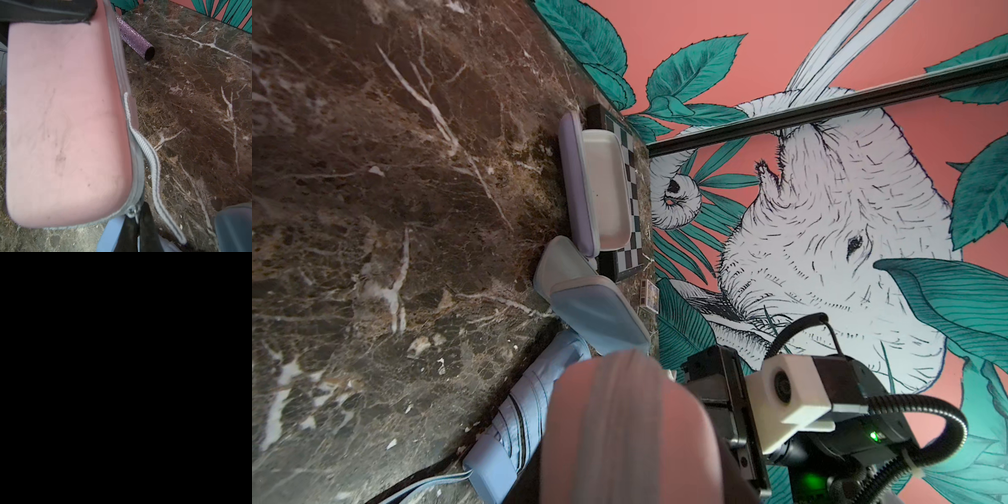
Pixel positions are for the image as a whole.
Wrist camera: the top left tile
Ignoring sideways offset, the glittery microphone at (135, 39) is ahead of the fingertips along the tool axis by 0.376 meters.
